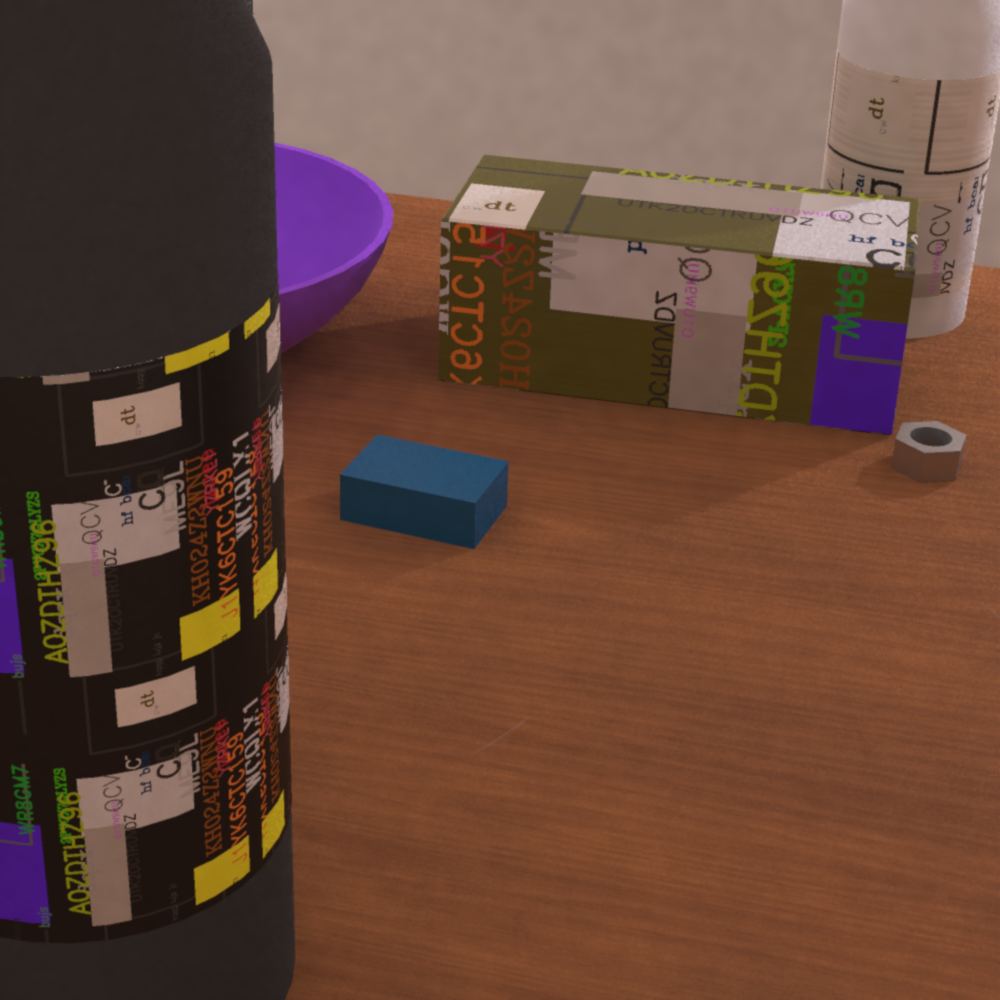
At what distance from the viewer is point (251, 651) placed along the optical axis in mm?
344

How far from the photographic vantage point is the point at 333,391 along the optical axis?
2.066ft

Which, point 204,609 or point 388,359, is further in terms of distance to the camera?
point 388,359

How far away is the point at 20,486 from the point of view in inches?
11.96

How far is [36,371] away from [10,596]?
40mm

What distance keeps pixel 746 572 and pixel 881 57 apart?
7.66 inches

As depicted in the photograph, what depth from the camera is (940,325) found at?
2.232ft

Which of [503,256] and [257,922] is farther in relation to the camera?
[503,256]

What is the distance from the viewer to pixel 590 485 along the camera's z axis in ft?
1.908

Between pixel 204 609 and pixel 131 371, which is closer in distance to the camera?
pixel 131 371

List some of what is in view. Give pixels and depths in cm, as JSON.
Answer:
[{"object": "block", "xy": [424, 491], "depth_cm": 54.5}, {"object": "nut", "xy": [928, 451], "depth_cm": 58.5}]

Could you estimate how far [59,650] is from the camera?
0.319 m

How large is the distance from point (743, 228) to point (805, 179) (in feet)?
1.455

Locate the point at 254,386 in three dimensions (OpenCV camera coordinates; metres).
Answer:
(-0.040, -0.018, 0.323)

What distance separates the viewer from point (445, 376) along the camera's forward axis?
25.05 inches

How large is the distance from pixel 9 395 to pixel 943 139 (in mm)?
422

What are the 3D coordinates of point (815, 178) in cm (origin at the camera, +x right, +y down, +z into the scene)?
(16.4, -16.7, 103.6)

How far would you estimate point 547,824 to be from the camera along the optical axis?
0.445 meters
